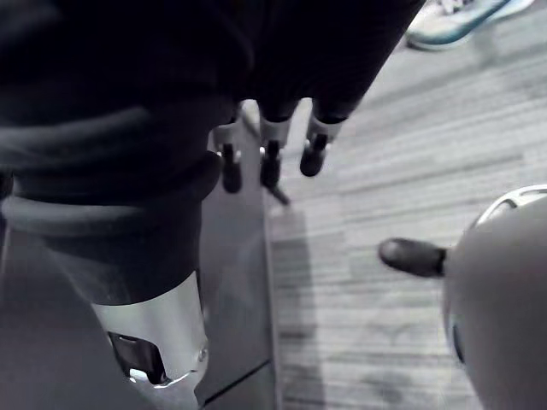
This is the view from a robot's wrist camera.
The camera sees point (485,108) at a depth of 53.6 centimeters.
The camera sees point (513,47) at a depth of 53.3 centimeters.
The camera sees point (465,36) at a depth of 57.0 centimeters.
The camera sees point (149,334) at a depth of 6.9 centimeters.
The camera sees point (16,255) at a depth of 15.3 centimeters.
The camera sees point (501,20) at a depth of 54.7 centimeters.
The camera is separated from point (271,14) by 5.6 centimeters.
